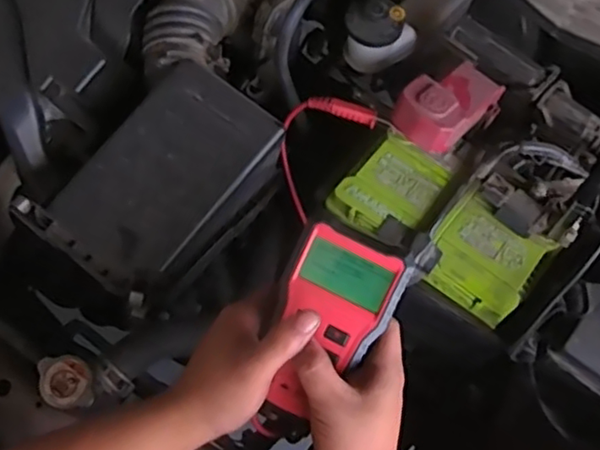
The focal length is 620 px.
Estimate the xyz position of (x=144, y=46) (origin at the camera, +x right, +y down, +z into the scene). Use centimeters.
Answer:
(-14.6, -16.8, 58.4)

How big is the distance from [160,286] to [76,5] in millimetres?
280

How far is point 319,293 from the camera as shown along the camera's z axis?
0.442 metres

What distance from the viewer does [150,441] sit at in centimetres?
41.7

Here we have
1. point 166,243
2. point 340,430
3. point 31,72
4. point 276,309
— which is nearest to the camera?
point 340,430

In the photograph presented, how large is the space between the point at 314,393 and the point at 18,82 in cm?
41.9

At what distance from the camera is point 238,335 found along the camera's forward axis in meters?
0.440

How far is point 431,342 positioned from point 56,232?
37.4cm

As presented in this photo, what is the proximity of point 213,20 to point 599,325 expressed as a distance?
0.447 metres

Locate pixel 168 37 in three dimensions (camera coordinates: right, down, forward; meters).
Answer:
(-0.120, -0.171, 0.569)

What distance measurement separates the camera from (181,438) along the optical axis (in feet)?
1.384

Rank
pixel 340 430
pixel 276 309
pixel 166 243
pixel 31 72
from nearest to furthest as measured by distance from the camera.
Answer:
pixel 340 430 < pixel 276 309 < pixel 166 243 < pixel 31 72

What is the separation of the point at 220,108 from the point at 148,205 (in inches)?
4.18

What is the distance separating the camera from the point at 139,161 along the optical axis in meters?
0.540

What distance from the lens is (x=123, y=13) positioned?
0.589 m

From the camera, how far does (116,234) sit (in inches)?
21.10

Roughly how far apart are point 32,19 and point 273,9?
0.230 metres

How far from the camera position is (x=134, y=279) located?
535mm

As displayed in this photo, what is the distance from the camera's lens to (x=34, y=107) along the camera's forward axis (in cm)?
60.5

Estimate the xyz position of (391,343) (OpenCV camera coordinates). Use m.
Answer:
(0.066, 0.086, 0.450)

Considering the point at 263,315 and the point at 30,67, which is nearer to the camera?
the point at 263,315

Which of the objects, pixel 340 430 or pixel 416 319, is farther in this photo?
pixel 416 319

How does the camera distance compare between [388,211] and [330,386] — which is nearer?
[330,386]
